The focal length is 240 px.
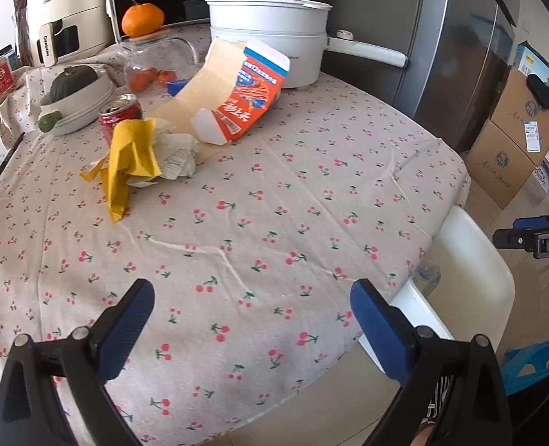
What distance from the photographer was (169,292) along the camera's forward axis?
174 mm

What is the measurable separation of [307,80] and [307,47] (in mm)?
72

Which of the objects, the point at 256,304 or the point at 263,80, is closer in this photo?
the point at 256,304

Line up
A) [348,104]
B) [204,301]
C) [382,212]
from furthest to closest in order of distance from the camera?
1. [348,104]
2. [382,212]
3. [204,301]

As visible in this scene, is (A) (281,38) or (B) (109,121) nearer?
(B) (109,121)

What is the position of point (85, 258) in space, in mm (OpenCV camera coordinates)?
(-180, 36, 177)

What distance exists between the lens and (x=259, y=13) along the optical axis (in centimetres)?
26.1

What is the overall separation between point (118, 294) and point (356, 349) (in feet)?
1.511

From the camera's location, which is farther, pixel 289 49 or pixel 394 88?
pixel 394 88

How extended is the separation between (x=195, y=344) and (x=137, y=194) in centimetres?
17.2

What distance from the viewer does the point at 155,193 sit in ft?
0.771

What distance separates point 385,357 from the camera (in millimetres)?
72

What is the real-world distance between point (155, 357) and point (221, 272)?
0.288 feet

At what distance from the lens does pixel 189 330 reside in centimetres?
15.8

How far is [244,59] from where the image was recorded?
0.850ft

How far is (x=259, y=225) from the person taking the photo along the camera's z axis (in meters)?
0.224

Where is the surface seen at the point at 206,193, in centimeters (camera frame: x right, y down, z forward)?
(-7.0, -3.0, 24.1)

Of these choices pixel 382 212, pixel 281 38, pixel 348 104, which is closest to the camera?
pixel 382 212

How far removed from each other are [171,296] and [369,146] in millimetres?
313

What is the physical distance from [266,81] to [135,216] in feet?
0.742

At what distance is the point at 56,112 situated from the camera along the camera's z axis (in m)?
0.240

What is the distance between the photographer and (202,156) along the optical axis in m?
0.275

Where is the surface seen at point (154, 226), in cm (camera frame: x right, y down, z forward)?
(-11.5, 0.4, 21.0)
